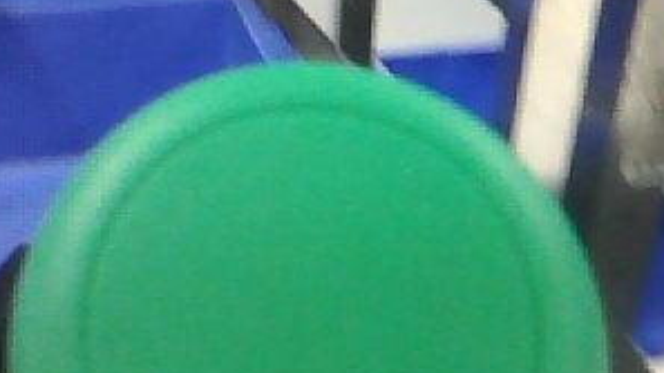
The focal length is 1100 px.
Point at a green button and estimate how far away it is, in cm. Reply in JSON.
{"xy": [314, 371], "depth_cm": 7.5}
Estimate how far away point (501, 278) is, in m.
0.078
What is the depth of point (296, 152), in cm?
8.2
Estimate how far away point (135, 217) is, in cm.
7.9
